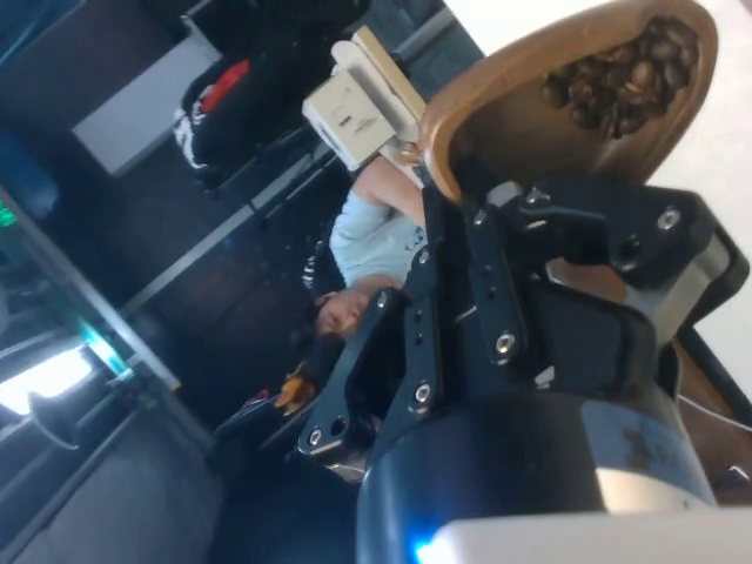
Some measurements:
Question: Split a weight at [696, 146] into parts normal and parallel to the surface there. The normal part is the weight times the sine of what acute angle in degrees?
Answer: 90

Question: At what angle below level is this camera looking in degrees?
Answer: 0

